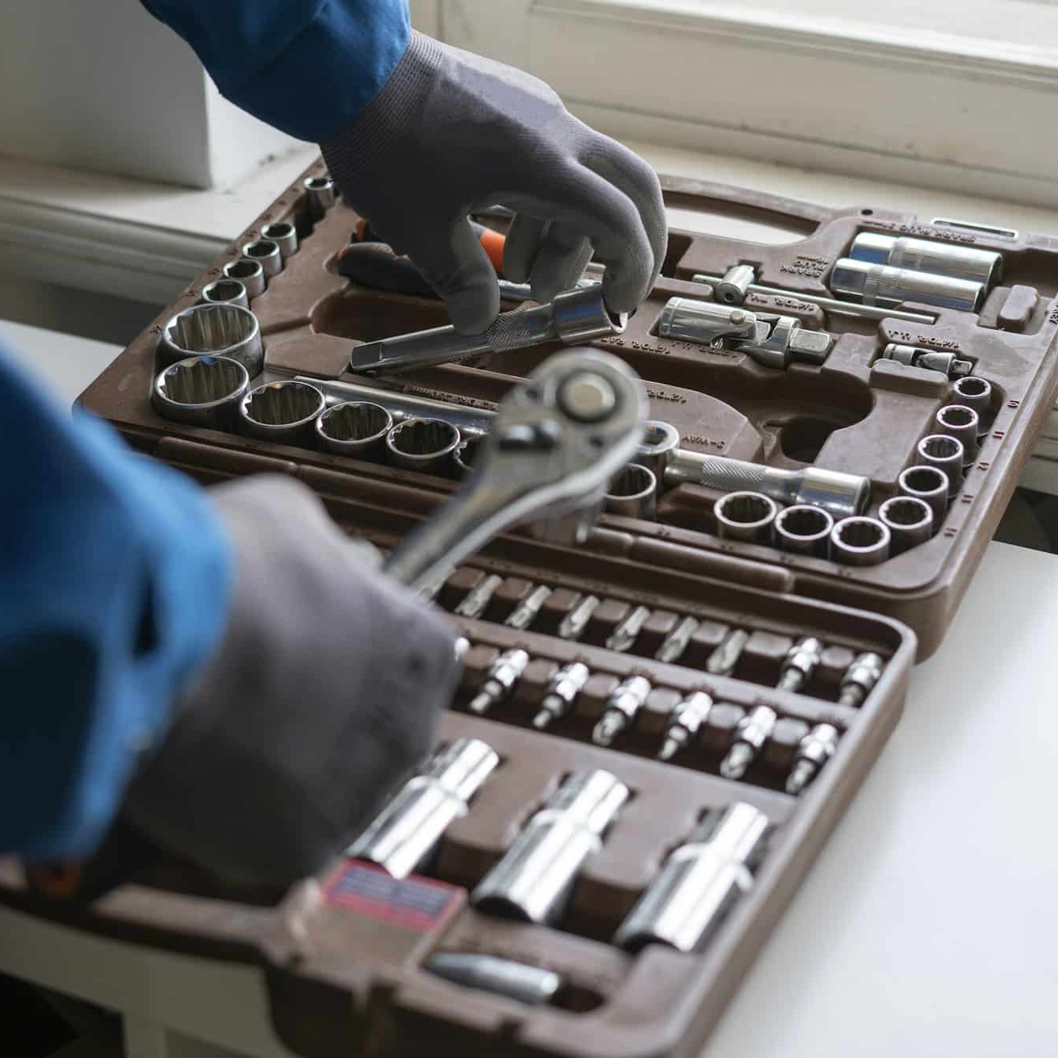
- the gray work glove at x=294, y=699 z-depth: 26.3 inches
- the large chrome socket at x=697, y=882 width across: 1.0 inches
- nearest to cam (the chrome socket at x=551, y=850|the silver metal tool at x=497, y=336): the chrome socket
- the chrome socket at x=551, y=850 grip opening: 0.8 inches
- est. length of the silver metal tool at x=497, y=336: 4.3 inches
